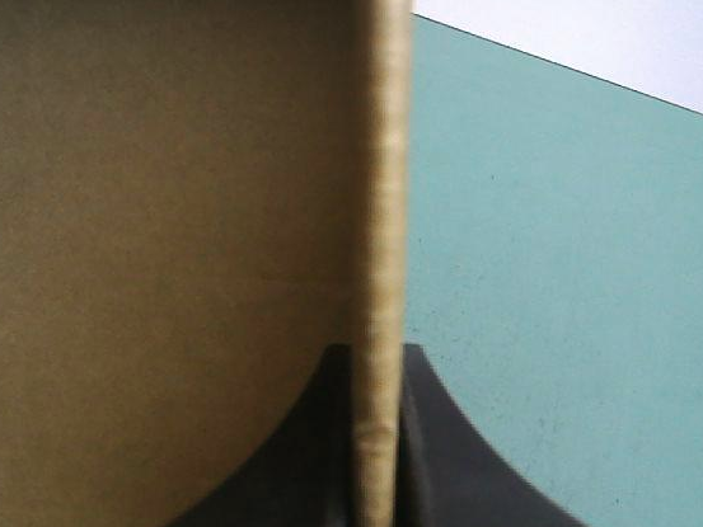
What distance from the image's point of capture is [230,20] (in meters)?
0.145

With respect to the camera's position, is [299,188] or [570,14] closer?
[299,188]

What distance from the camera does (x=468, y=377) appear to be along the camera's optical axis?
445 millimetres

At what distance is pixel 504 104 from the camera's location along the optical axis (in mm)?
537

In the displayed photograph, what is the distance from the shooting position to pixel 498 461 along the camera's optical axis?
3.25 inches

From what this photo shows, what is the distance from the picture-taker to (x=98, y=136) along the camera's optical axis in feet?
0.498

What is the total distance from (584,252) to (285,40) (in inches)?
16.03

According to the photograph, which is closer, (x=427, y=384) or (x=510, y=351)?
(x=427, y=384)

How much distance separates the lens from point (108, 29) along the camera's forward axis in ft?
0.484

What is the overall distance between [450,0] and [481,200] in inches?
7.51

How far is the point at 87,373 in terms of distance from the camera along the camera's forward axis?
0.163 meters

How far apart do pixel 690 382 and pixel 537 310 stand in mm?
125

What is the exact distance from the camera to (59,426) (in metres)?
0.167

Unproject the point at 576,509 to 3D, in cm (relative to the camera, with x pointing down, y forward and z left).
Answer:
(16.2, 42.6, -14.9)

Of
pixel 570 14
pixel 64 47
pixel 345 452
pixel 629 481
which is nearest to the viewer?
pixel 345 452

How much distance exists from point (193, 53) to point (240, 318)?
65 mm

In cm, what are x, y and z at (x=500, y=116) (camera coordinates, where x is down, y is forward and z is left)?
(-12.7, 53.2, -12.8)

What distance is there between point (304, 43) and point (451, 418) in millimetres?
94

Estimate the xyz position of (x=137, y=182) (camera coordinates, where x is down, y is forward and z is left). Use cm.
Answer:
(-2.0, 15.3, 5.2)

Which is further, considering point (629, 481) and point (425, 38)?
point (425, 38)

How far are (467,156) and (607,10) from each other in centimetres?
18.9

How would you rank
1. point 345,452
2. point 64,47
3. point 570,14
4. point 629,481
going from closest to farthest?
point 345,452 < point 64,47 < point 629,481 < point 570,14

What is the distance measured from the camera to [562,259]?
1.612 ft
